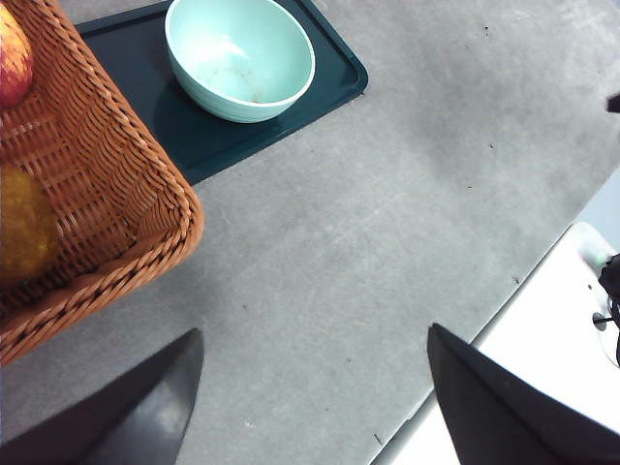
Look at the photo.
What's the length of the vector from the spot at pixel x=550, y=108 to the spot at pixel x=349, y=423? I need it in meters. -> 0.487 m
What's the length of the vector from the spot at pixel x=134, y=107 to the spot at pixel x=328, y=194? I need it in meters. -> 0.177 m
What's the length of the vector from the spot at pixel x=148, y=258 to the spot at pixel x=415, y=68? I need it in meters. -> 0.387 m
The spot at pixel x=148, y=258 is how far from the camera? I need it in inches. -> 10.2 in
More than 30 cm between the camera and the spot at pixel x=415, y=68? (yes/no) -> Yes
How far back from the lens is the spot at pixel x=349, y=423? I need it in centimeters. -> 32.9 cm
